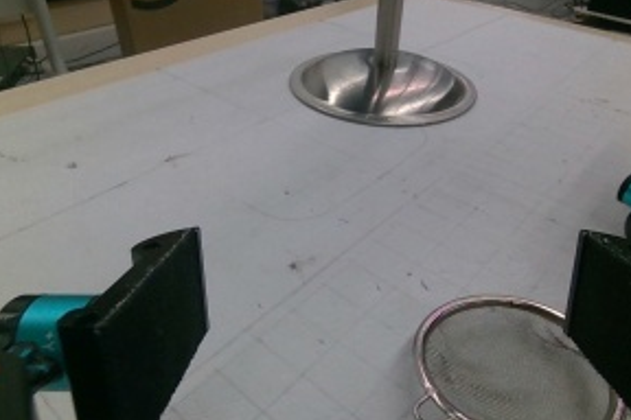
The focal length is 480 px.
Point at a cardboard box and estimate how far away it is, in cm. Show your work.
Location: (174, 5)
Endpoints: (112, 12), (261, 12)
Size in the image = 261 − 112 = 149 px
Physical size ≈ 53.7 cm
Depth = focal length × physical size / size in the image = 480 × 53.7 / 149 = 173.0 cm
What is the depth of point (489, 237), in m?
0.241
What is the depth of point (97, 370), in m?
0.066
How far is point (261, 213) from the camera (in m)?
0.248
